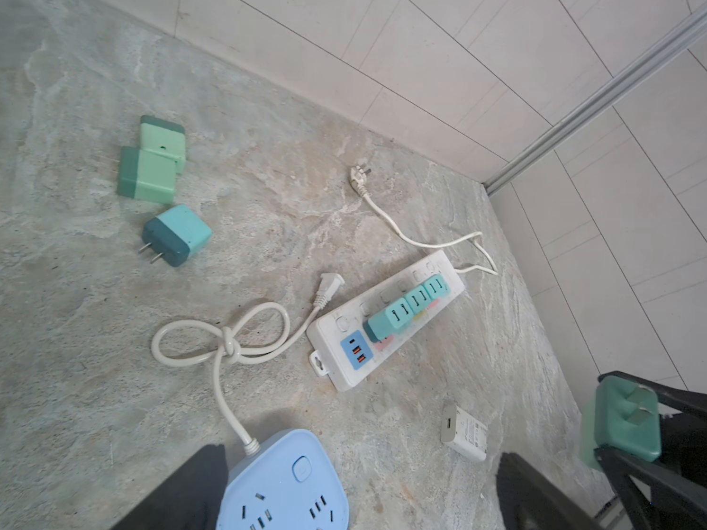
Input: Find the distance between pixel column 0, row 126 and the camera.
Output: 28.1 centimeters.
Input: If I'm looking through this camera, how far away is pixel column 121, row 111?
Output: 34.9 centimeters.
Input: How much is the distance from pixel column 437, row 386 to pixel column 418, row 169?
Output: 42.6 centimeters.
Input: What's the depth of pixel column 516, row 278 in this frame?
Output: 72.3 centimeters.
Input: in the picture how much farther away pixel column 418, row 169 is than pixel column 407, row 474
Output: 33.0 centimeters.
